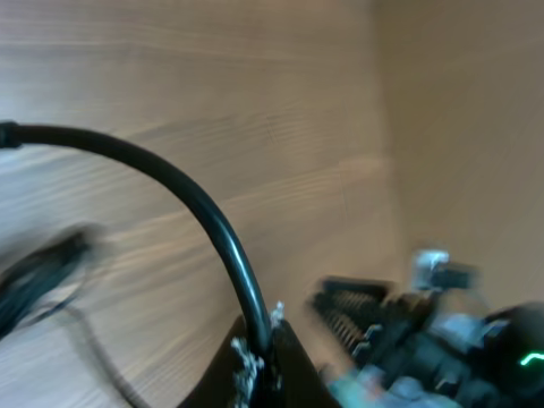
Roughly how far is the spot at 338,289 from the spot at 108,42 in the actual scene in mm? Digits only. 395
Quick one: the spot at 541,339 nearer the lens than the spot at 57,322? True or false? true
The spot at 240,173 or the spot at 108,42, farther from camera? spot at 240,173
What's the range from the camera to the spot at 338,289 in mm? Digits only. 404
depth from camera for the spot at 161,30
(in mm) Digits only. 489
Give me the range from the camera to the spot at 509,92. (in mm) Digits only. 739
